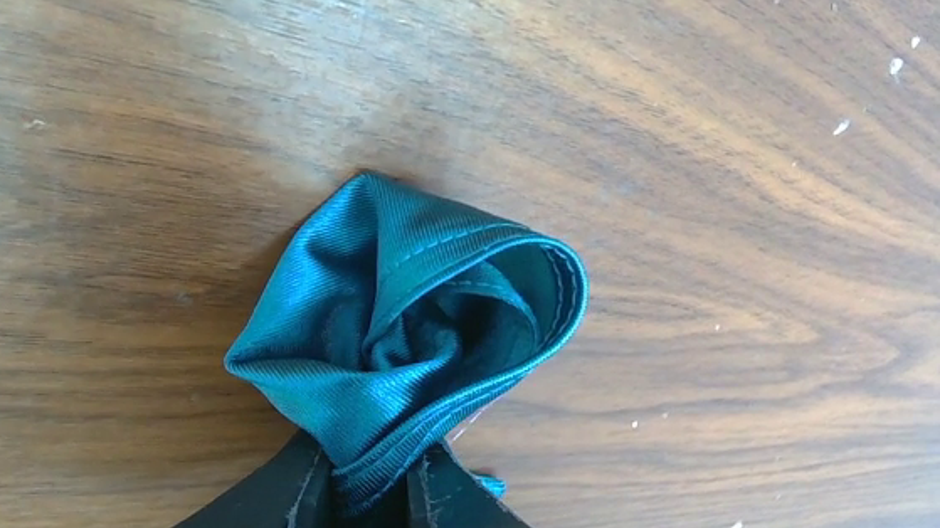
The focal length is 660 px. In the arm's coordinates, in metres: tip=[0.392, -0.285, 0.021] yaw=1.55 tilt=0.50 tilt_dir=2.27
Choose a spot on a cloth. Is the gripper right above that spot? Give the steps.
Cloth: pixel (396, 313)
Going straight down, the gripper lands at: (367, 403)
Offset right in the picture ≈ -0.005 m, after correcting for the viewing angle (in raw pixels, the point is right of the landing spot)
Offset up in the picture ≈ 0.040 m
Picture right, in the arm's axes = (cos(yaw), sin(yaw)) = (cos(1.55), sin(1.55)) = (0.021, 1.000)
Picture up, in the arm's axes = (-sin(yaw), cos(yaw)) = (-1.000, 0.021)
Move = offset right * picture right + offset up * picture up = -0.005 * (0.021, 1.000) + 0.040 * (-1.000, 0.021) = (-0.040, -0.004) m
New position = tip + move = (0.392, -0.285) + (-0.040, -0.004) = (0.352, -0.289) m
Distance to move = sqrt((-0.040)^2 + (-0.004)^2) = 0.040 m
Lined up (within 0.02 m)? 0.040 >= 0.02, so no
